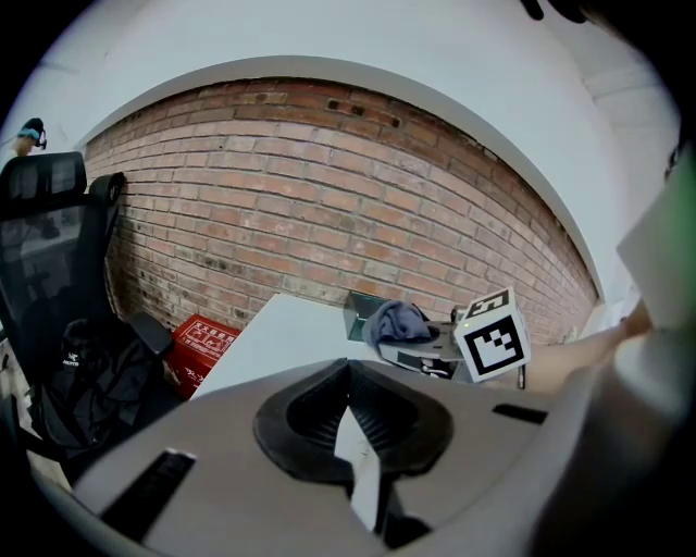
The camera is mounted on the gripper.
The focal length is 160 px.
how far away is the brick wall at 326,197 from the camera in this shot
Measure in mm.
450 mm
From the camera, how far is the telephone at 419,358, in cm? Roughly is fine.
19 cm
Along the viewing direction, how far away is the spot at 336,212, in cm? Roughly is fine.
47 cm
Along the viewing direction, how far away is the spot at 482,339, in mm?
127 mm
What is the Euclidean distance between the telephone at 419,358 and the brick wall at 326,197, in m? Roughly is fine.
0.45 m
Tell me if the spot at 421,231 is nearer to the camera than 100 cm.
Yep
